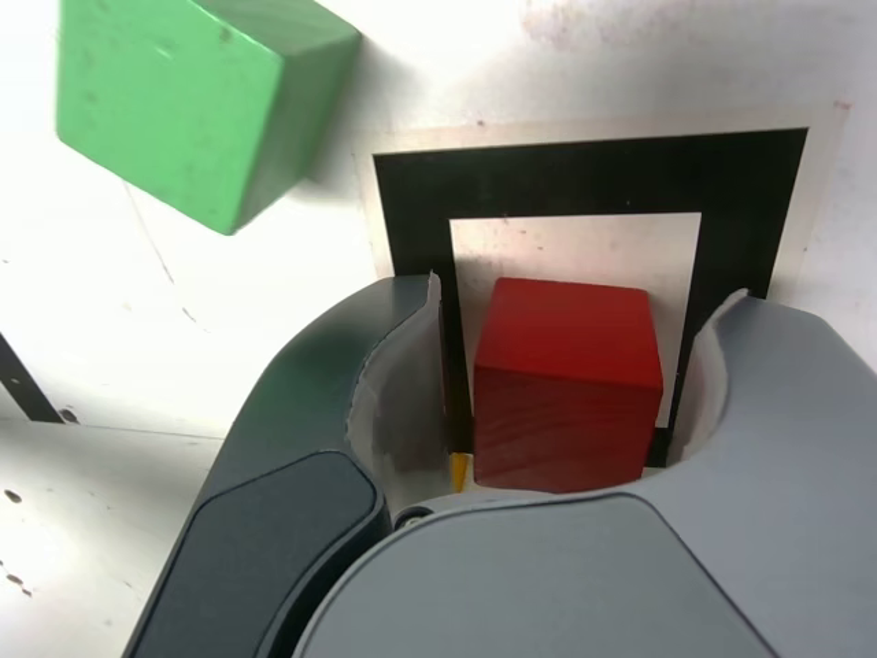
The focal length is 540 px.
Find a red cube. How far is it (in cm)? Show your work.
Pixel: (567, 363)
Edge pixels: (475, 380), (660, 396)
Apparent size = sqrt((660 - 475)^2 + (396 - 380)^2) = 186 px
Actual size ≈ 3.9 cm
Depth = focal length * actual size / apparent size = 540 * 3.9 / 186 = 11.3 cm
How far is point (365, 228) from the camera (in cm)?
14.9
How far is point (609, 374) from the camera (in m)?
0.114
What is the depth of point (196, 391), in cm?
20.5
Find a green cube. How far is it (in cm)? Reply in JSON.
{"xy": [202, 102], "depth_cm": 9.6}
